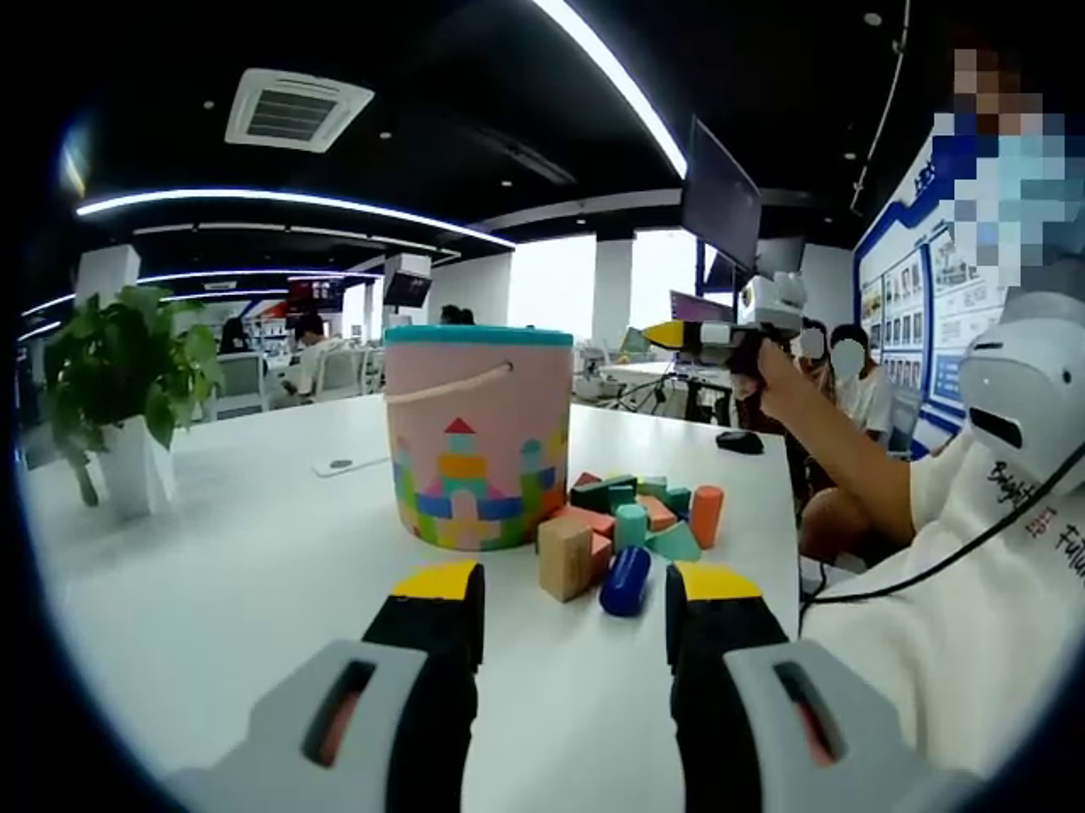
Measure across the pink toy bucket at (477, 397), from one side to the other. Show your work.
Real size ~ 16.9 cm
Edge pixels: (390, 437), (567, 437)
Size in pixels = 567 - 390 = 177 px
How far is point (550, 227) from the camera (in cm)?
514.7
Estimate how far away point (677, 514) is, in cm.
38.8
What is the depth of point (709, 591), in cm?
8.4
